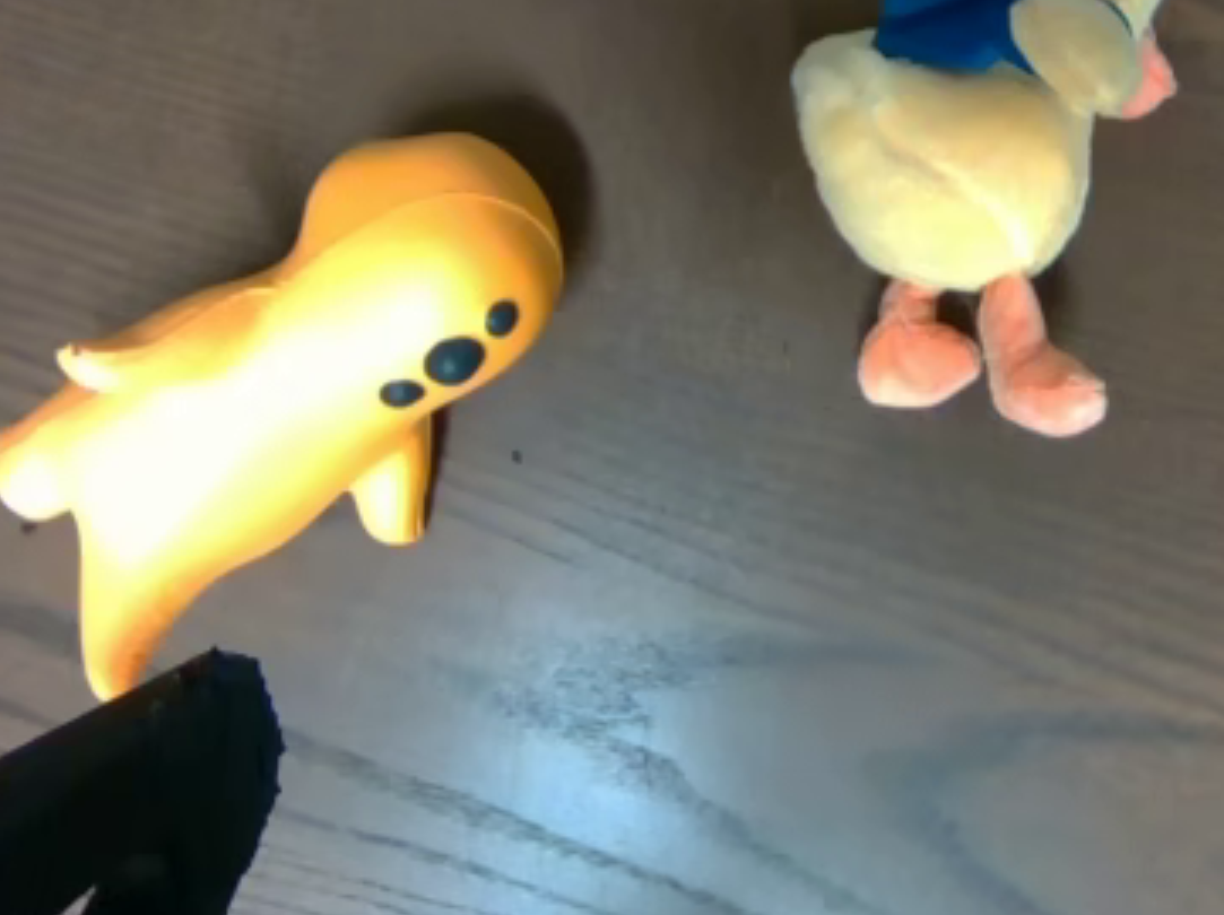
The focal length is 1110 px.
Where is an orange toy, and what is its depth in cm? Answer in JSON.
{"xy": [245, 408], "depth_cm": 24.2}
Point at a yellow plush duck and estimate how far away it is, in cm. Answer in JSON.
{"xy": [954, 99], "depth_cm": 24.9}
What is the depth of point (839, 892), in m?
0.305
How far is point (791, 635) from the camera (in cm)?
30.6
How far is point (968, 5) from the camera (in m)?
0.254
